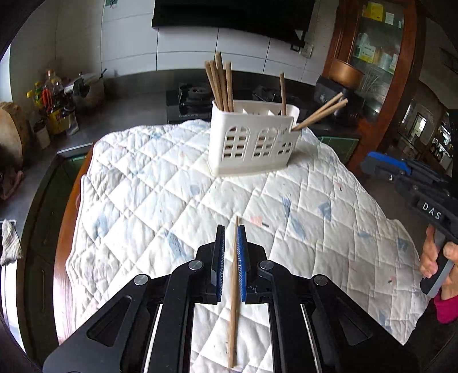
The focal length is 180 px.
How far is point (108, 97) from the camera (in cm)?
71.4
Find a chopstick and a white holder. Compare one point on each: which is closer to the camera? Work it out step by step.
Chopstick: pixel (329, 110), depth ≈ 27.3 cm
White holder: pixel (252, 139), depth ≈ 31.5 cm
Compare the depths: 27.3 < 31.5
Answer: chopstick
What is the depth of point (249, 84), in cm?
96.6
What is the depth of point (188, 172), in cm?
35.9
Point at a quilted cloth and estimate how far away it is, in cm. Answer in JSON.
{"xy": [153, 202], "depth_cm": 29.4}
